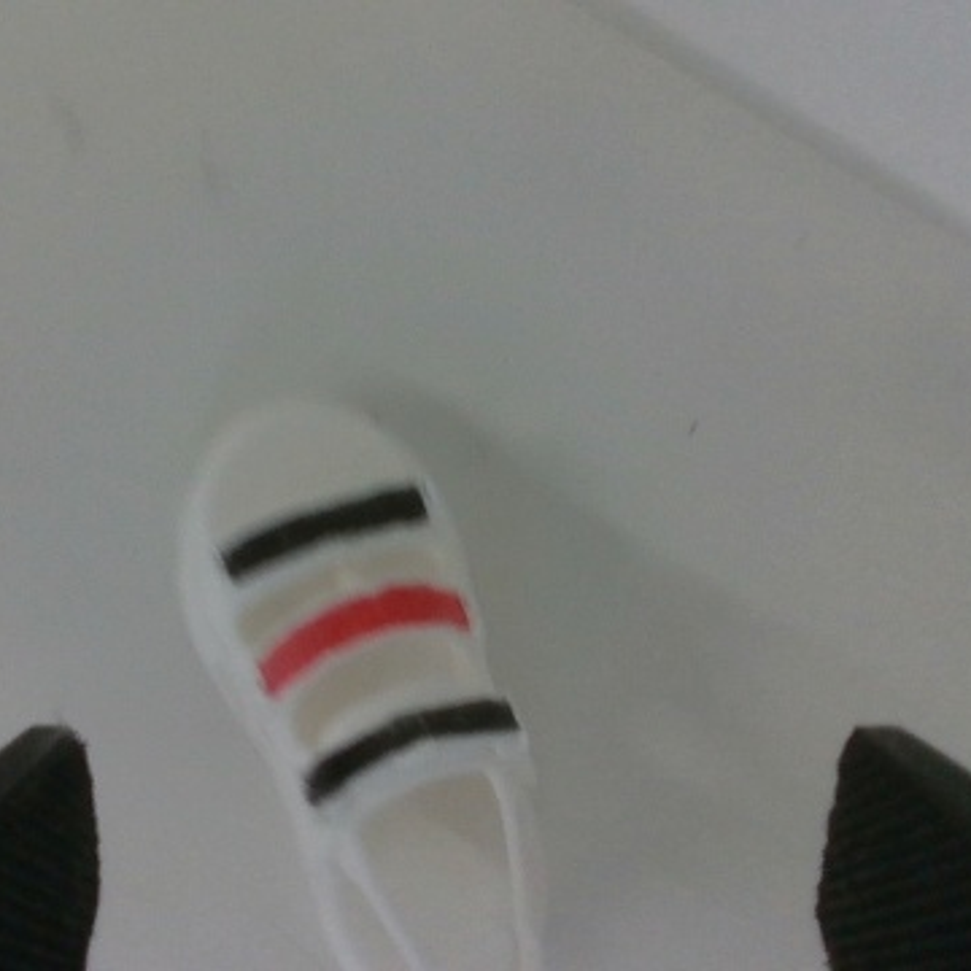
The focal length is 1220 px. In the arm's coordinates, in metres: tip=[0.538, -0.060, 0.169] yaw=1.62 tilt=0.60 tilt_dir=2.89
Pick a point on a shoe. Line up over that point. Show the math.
Shoe: pixel (357, 662)
Where the gripper would land: (325, 797)
Offset right in the image ≈ 0.006 m
Offset up in the image ≈ 0.024 m
Image right, in the arm's axes = (cos(yaw), sin(yaw)) = (cos(1.62), sin(1.62)) = (-0.049, 0.999)
Image up, in the arm's axes = (-sin(yaw), cos(yaw)) = (-0.999, -0.049)
Move = offset right × image right + offset up × image up = 0.006 × (-0.049, 0.999) + 0.024 × (-0.999, -0.049) = (-0.024, 0.005) m
Goal = tip + move = (0.538, -0.060) + (-0.024, 0.005) = (0.514, -0.055) m
Distance to move = √((-0.024)² + 0.005²) = 0.025 m
Already lined up (within 0.02 m)? 0.025 ≥ 0.02, so no
